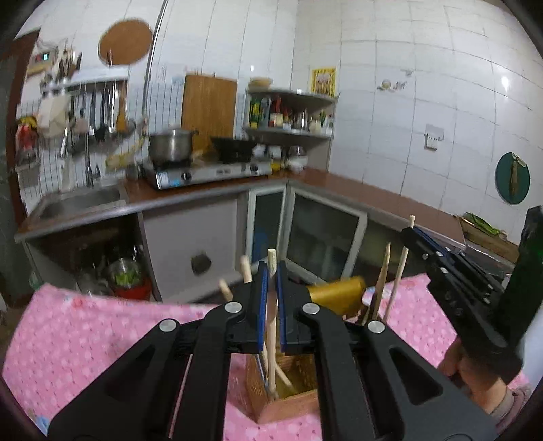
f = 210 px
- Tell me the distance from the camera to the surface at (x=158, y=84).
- roughly 100.5 cm
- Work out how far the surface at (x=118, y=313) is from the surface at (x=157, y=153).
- roughly 84.8 cm
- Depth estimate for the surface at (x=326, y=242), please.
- roughly 125.1 cm
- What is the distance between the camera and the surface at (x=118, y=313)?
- roughly 26.9 cm
